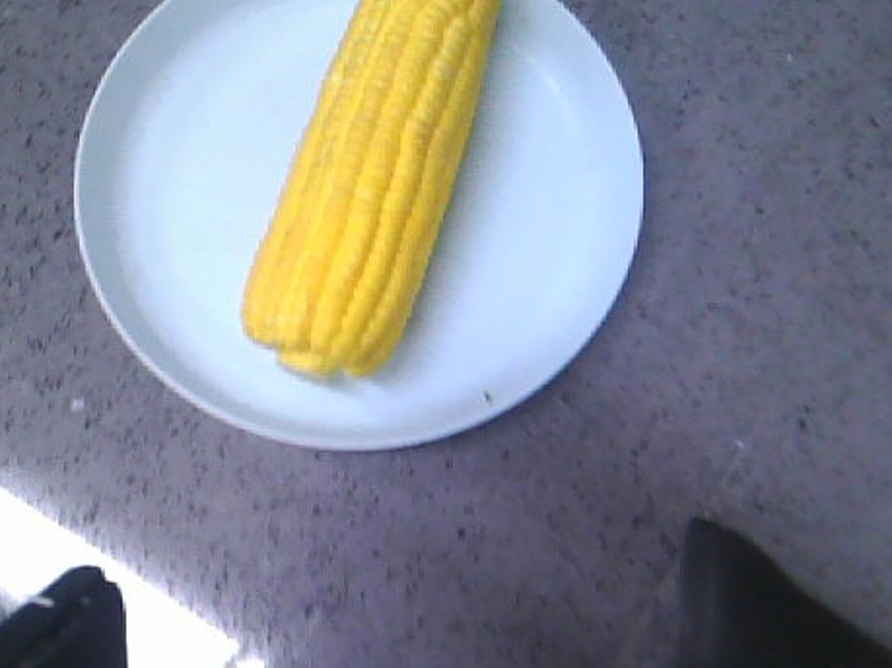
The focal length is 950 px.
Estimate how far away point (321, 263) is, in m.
0.279
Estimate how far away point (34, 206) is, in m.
0.333
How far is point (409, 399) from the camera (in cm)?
30.8
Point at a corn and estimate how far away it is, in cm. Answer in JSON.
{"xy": [346, 249], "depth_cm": 28.0}
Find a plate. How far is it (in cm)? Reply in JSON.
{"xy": [205, 100], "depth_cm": 33.7}
